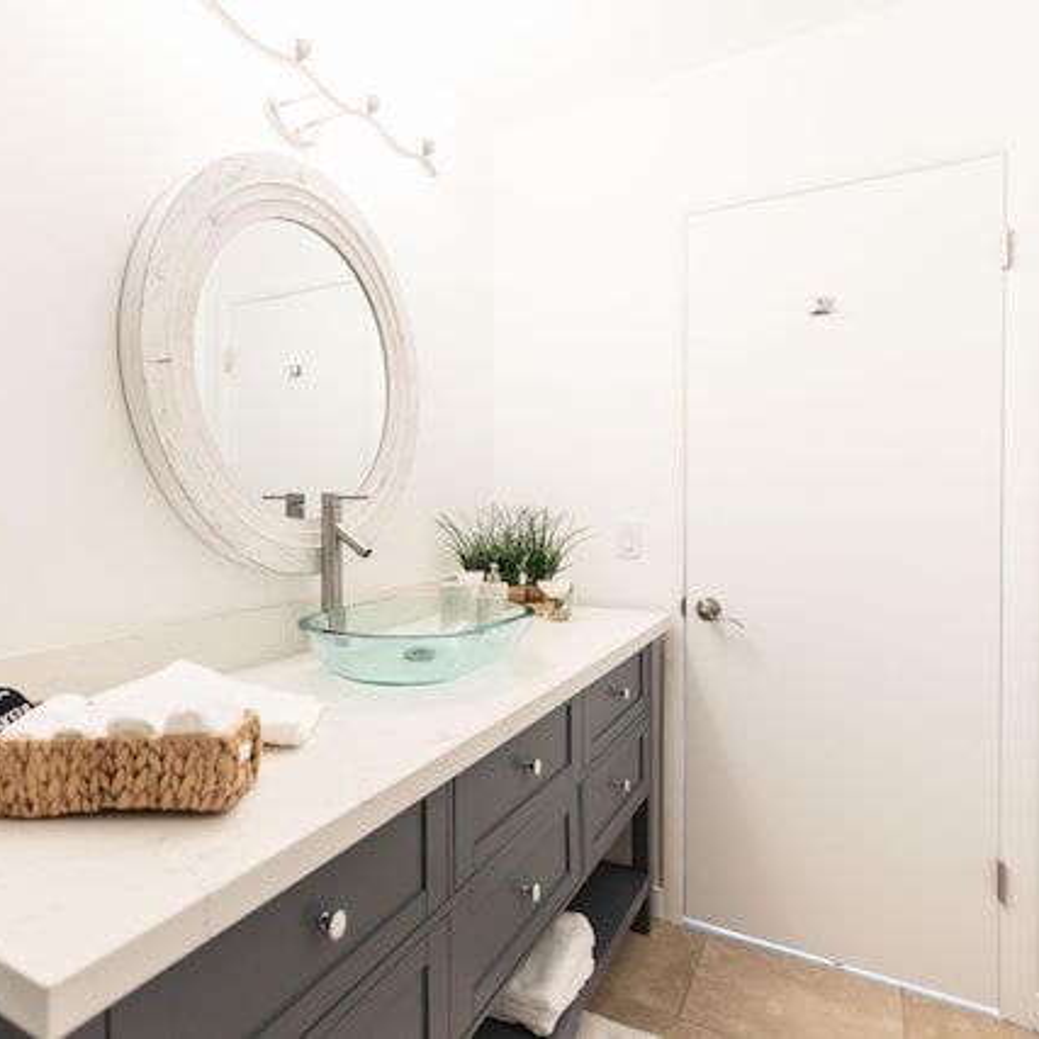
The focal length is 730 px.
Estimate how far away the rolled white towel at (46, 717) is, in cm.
82.8
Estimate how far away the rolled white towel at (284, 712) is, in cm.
100.9
